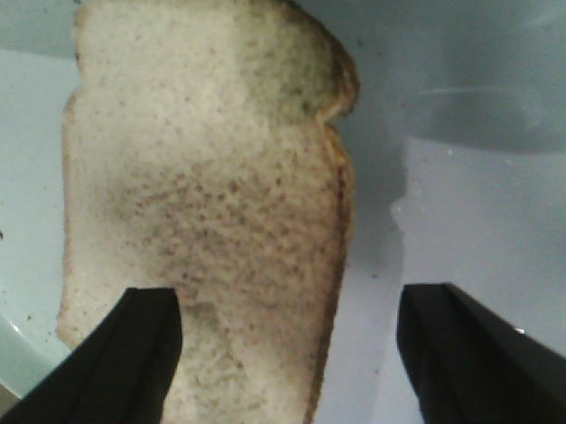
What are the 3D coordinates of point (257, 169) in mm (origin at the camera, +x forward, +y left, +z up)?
(124, 7, 12)

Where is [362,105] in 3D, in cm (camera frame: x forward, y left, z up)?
(14.5, -2.6, 3.5)

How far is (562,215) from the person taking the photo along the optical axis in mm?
129

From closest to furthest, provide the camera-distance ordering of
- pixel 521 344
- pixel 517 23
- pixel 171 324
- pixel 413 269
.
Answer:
pixel 521 344 → pixel 171 324 → pixel 517 23 → pixel 413 269

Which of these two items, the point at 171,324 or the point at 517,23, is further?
the point at 517,23

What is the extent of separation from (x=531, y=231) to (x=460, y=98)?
0.146ft

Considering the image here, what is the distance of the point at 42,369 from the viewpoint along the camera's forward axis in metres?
0.217

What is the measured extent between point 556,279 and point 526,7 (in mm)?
78

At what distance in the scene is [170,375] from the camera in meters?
0.103

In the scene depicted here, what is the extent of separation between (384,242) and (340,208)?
0.125ft

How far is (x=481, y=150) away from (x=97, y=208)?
0.126 m

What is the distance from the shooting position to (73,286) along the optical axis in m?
0.165

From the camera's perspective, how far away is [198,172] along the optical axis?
0.132 meters

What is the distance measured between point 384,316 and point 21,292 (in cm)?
17.7

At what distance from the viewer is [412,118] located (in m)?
0.140

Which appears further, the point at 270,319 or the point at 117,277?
the point at 117,277

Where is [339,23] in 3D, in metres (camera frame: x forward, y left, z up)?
(0.144, -0.018, 0.061)

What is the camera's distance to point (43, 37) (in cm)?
18.6

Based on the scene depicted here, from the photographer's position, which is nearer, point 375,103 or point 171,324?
point 171,324

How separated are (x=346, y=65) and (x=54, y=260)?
6.52 inches

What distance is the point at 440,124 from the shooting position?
0.451ft

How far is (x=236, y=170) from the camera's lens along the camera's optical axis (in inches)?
4.99

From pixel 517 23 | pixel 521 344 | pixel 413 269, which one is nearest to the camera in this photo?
pixel 521 344
